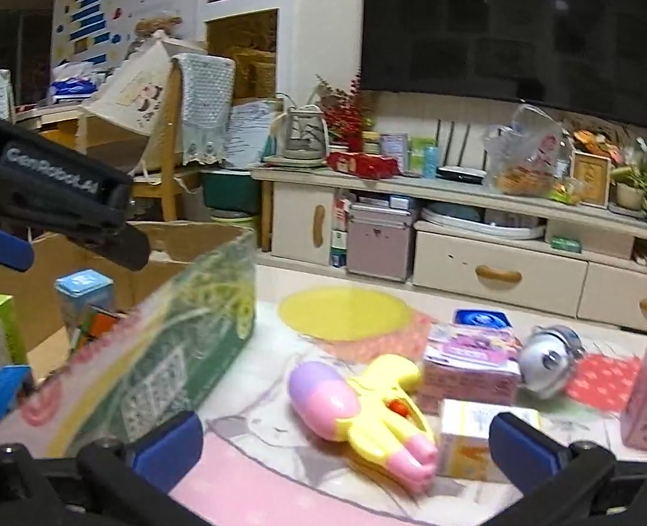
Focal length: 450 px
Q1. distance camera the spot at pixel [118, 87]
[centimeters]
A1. 123.6 centimeters

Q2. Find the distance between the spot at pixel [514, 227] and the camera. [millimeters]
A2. 1153 millimeters

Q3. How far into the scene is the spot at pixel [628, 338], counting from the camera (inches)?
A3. 14.5 inches

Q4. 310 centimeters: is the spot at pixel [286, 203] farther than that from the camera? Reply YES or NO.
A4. NO

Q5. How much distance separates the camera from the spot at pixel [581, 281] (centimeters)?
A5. 104.5 centimeters

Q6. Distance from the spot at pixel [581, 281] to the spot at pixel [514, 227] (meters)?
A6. 0.239 meters

